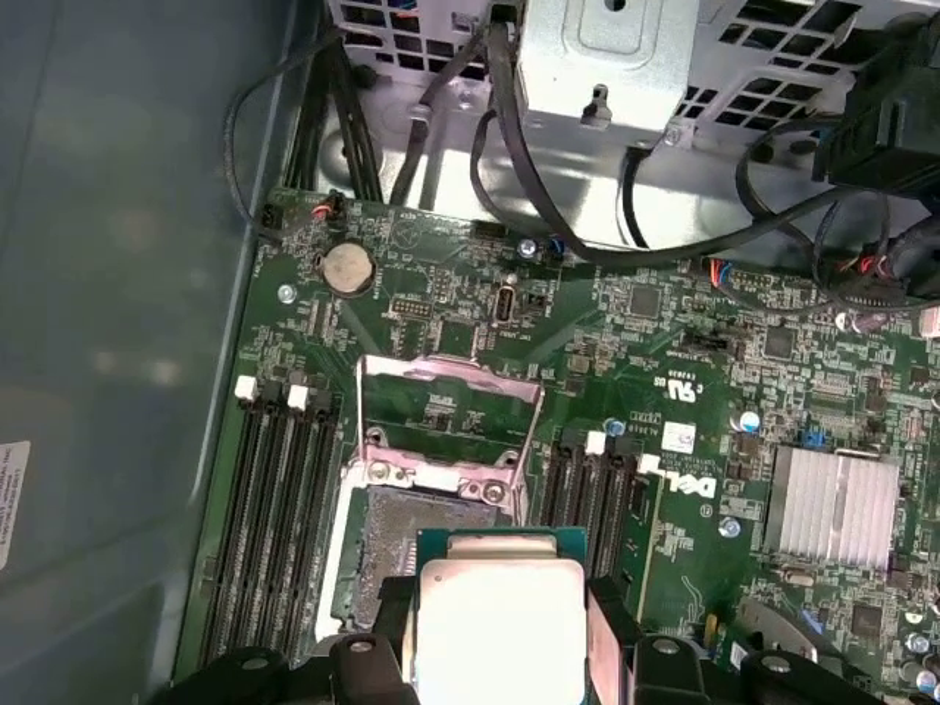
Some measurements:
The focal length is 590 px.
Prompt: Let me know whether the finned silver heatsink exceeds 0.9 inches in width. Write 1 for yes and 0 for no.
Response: 1

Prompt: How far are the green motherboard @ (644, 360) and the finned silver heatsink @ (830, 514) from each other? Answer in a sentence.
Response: The Euclidean distance from the green motherboard @ (644, 360) to the finned silver heatsink @ (830, 514) measures 3.7 inches.

